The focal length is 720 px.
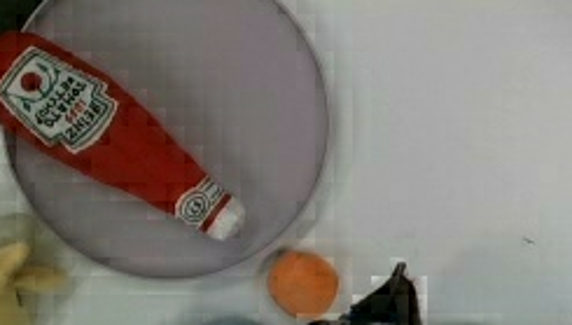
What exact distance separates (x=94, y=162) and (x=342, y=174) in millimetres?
183

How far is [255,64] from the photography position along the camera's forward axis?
565 mm

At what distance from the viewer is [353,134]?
0.568m

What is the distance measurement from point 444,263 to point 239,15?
251 mm

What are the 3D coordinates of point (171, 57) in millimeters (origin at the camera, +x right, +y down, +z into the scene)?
(-87, -80, 568)

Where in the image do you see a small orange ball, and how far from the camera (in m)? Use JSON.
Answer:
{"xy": [302, 281], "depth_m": 0.554}

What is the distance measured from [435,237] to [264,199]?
0.138m

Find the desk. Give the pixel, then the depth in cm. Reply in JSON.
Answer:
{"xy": [519, 136], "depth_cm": 55.9}

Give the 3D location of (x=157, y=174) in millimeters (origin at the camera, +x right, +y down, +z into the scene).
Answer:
(-91, 8, 529)

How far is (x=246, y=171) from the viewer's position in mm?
567

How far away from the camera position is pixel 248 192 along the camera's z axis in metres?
0.566

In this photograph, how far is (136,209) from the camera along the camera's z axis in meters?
0.575

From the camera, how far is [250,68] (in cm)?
56.6

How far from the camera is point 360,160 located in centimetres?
56.8

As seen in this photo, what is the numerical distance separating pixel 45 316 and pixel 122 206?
0.351ft

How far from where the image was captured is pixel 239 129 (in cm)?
56.8

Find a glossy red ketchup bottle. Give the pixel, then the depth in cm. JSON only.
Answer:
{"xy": [101, 136], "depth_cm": 52.5}
